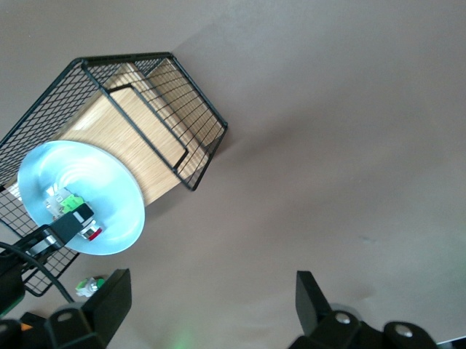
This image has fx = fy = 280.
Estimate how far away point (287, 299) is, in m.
0.67
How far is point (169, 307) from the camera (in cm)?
73.2
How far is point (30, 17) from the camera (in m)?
0.46
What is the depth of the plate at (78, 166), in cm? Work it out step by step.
True size: about 18.3 cm
Edge pixels: (27, 154), (138, 237)
Apparent size = sqrt((138 - 27)^2 + (237 - 154)^2) = 139 px
Depth = focal length * true size / apparent size = 280 * 18.3 / 139 = 36.9 cm
